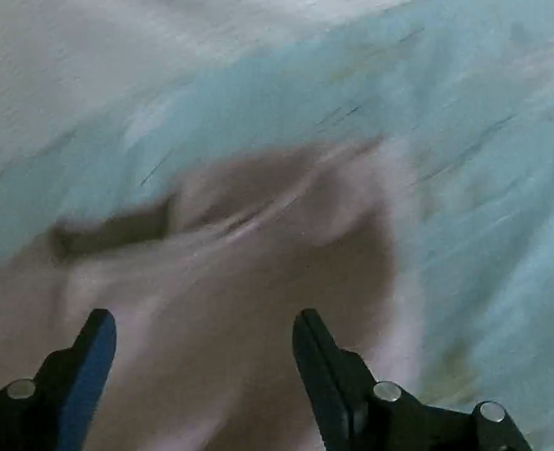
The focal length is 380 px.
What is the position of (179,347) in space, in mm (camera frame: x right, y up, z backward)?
(-61, -79, -234)

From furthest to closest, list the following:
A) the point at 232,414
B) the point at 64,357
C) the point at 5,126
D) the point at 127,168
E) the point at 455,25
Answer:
1. the point at 5,126
2. the point at 127,168
3. the point at 455,25
4. the point at 232,414
5. the point at 64,357

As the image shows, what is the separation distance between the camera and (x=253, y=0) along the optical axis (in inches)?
13.04

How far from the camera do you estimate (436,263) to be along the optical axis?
192 mm

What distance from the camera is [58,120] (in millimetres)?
435

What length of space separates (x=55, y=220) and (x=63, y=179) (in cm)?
6.1

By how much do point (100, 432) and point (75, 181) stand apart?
0.959 ft

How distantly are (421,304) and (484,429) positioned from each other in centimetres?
12.1

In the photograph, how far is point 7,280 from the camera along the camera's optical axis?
37.1 cm

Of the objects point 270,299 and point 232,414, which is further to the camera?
point 270,299

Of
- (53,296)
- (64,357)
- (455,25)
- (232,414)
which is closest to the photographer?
(64,357)

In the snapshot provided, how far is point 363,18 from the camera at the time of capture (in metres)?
0.329

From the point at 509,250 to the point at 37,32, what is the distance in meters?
0.481

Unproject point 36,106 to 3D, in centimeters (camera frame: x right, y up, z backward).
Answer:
(-30.9, 15.9, -41.4)

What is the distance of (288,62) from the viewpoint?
1.120ft

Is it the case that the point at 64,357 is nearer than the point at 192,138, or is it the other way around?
the point at 64,357

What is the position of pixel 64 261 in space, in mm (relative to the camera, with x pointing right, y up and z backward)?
(-207, -37, -336)

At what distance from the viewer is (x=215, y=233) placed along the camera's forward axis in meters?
0.270

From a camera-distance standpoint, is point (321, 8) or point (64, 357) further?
point (321, 8)

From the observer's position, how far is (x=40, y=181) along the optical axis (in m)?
0.441

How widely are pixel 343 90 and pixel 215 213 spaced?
0.140m

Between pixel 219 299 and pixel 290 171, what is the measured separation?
0.319ft

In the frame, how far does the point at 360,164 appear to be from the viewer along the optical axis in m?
0.232
